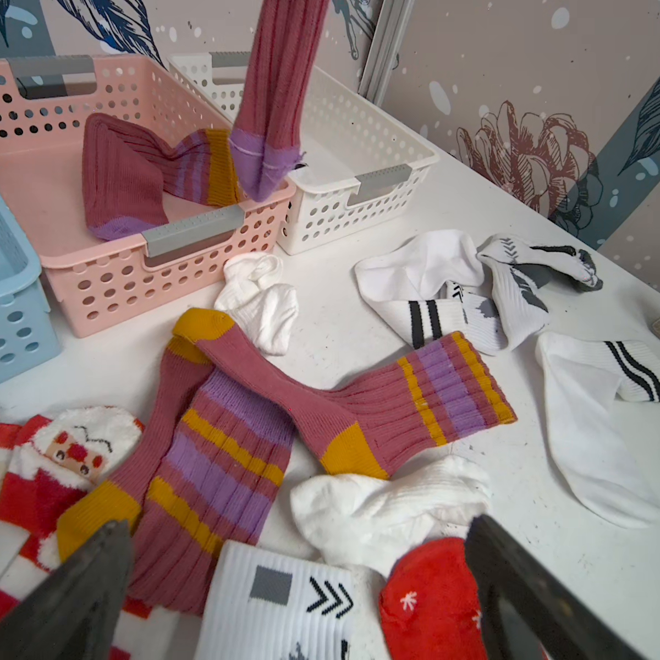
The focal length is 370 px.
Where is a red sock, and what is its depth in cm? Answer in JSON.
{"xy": [264, 138], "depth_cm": 25.0}
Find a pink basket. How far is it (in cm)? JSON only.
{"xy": [22, 133], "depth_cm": 40.5}
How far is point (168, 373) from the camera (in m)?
0.26
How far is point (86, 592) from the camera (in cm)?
7.6
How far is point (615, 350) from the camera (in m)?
0.40
